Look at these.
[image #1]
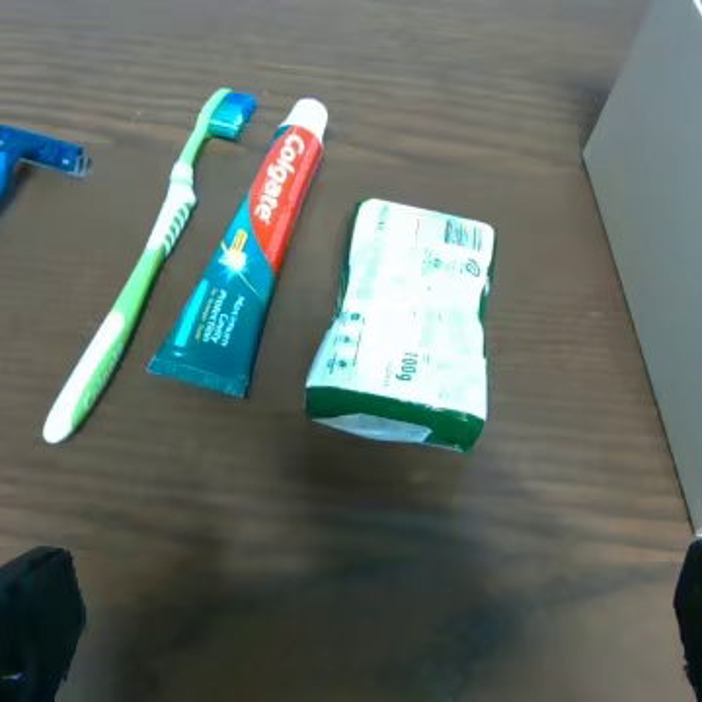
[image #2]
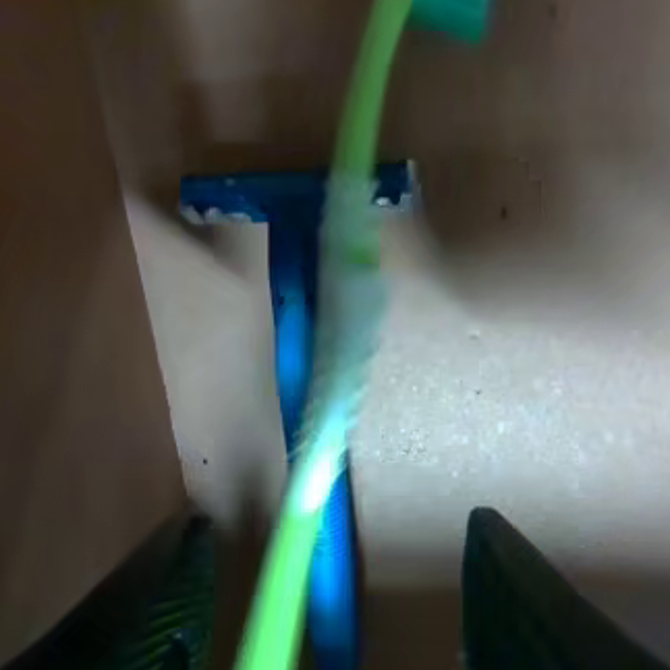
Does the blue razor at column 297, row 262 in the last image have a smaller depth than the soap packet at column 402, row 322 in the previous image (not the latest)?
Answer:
yep
